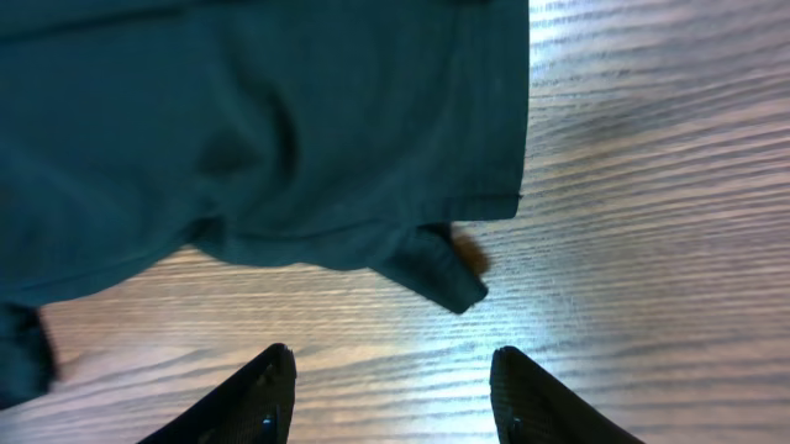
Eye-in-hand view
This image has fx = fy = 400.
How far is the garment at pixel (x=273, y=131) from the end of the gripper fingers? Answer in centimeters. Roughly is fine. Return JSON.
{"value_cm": 12}
